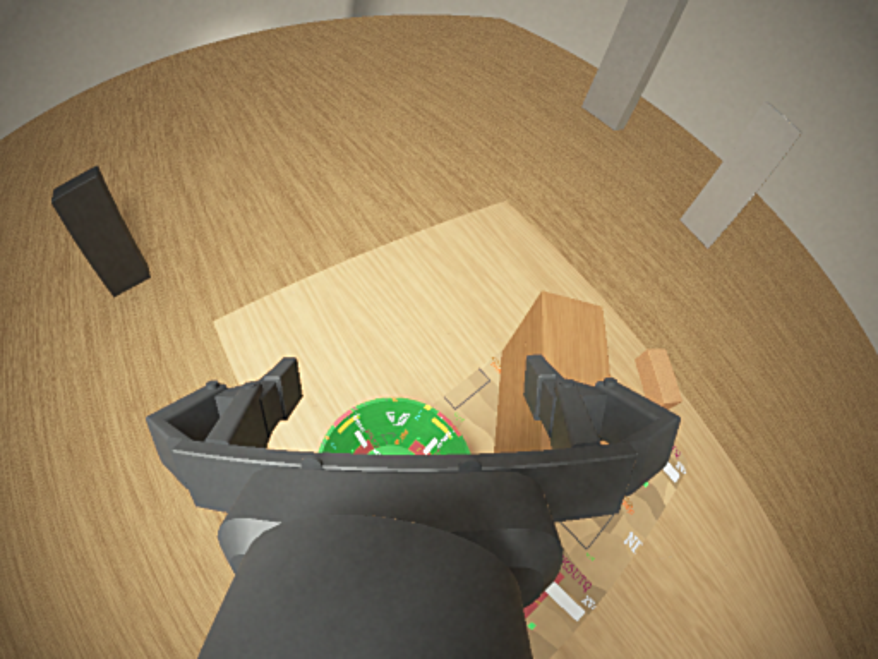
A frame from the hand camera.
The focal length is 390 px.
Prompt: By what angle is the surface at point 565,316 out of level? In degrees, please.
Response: 0

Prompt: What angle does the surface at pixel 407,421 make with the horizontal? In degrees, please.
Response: 60

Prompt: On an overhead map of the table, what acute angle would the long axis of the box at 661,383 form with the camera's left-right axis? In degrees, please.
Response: 85

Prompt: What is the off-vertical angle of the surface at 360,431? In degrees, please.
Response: 30

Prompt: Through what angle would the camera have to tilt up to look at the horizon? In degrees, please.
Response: 57

